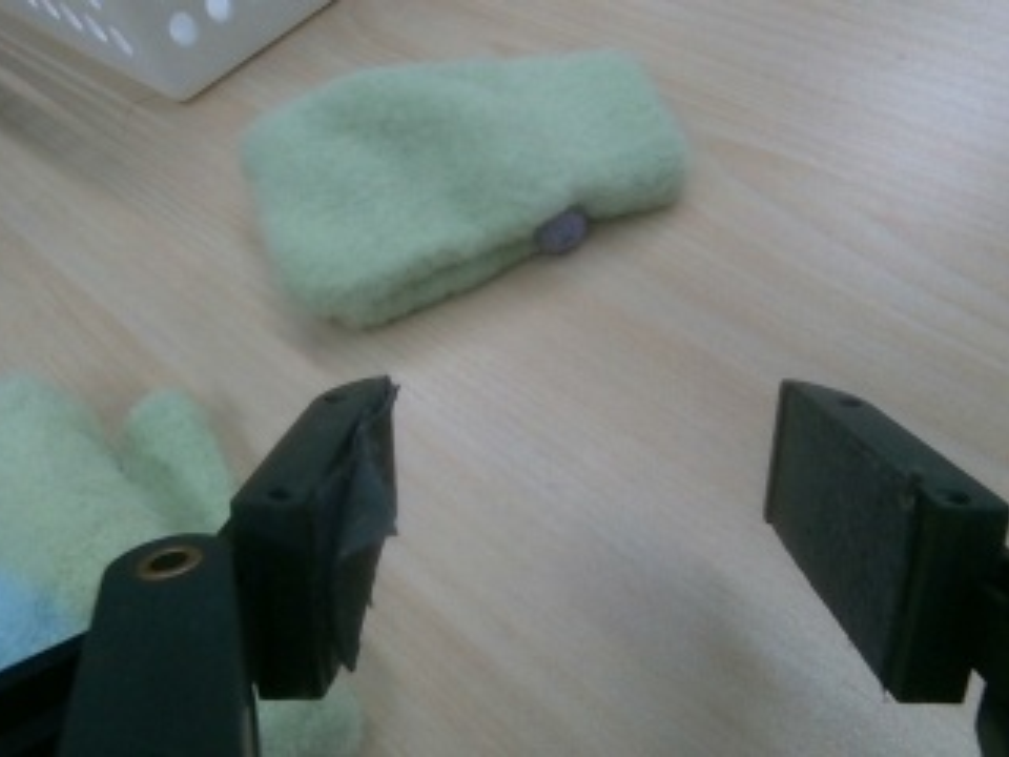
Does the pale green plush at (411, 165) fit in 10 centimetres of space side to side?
Yes.
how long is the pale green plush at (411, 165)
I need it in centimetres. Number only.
11.4
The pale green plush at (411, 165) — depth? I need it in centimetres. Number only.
17.3
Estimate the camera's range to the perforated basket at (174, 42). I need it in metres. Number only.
0.219
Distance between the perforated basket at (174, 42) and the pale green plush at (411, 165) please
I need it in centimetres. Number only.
11.0
